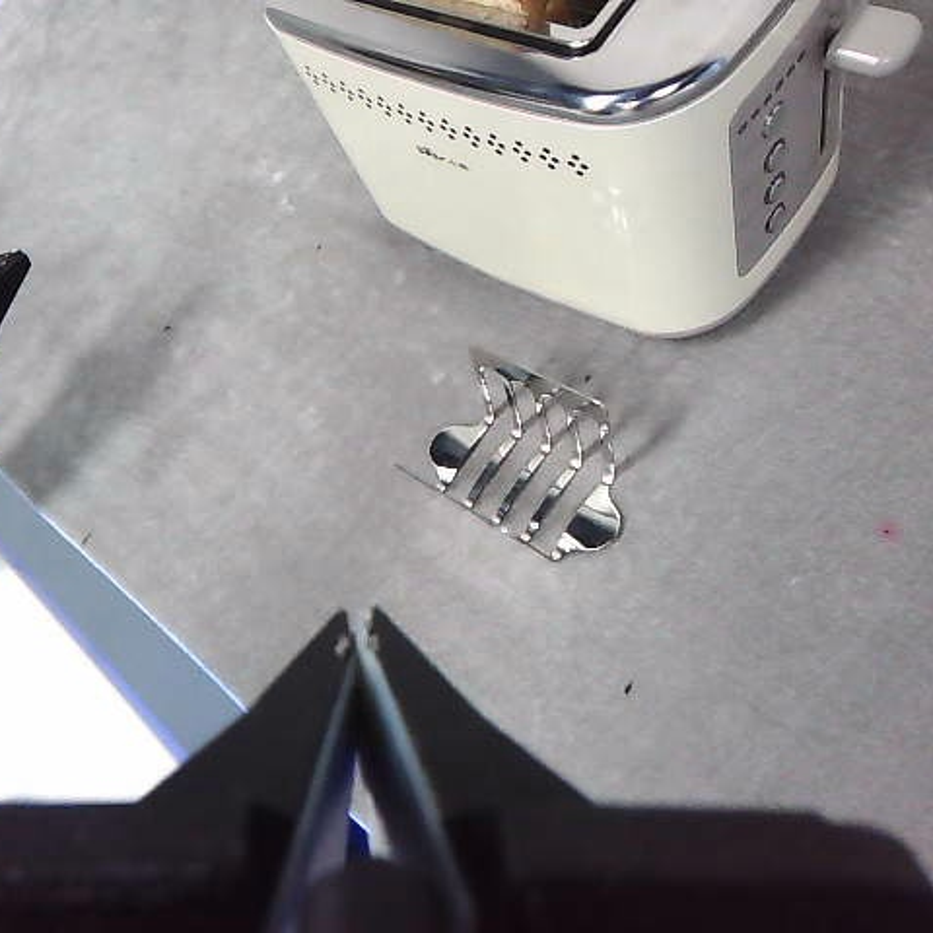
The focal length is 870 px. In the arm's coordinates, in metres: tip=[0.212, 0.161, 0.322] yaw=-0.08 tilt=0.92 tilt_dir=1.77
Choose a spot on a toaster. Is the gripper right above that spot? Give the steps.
Toaster: pixel (622, 156)
Going straight down, the gripper lands at: (600, 863)
Error right in the image ~ 0.053 m
Error up in the image ~ 0.230 m
Image right, in the arm's axes = (cos(yaw), sin(yaw)) = (cos(-0.08), sin(-0.08)) = (0.997, -0.080)
Image up, in the arm's axes = (-sin(yaw), cos(yaw)) = (0.080, 0.997)
Move = error right * image right + error up * image up = 0.053 * (0.997, -0.080) + 0.230 * (0.080, 0.997) = (0.071, 0.225) m
Goal = tip + move = (0.212, 0.161) + (0.071, 0.225) = (0.283, 0.386) m
Length of the move = sqrt(0.071**2 + 0.225**2) = 0.236 m
Lined up (within 0.02 m)? 0.236 >= 0.02, so no
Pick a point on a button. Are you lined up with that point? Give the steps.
Button: pixel (778, 150)
Going straight down, the gripper lands at: (600, 863)
Error right in the image ~ 0.115 m
Error up in the image ~ 0.256 m
Image right, in the arm's axes = (cos(yaw), sin(yaw)) = (cos(-0.08), sin(-0.08)) = (0.997, -0.080)
Image up, in the arm's axes = (-sin(yaw), cos(yaw)) = (0.080, 0.997)
Move = error right * image right + error up * image up = 0.115 * (0.997, -0.080) + 0.256 * (0.080, 0.997) = (0.135, 0.246) m
Goal = tip + move = (0.212, 0.161) + (0.135, 0.246) = (0.347, 0.407) m
Length of the move = sqrt(0.135**2 + 0.246**2) = 0.281 m
Lined up (within 0.02 m)? 0.281 >= 0.02, so no
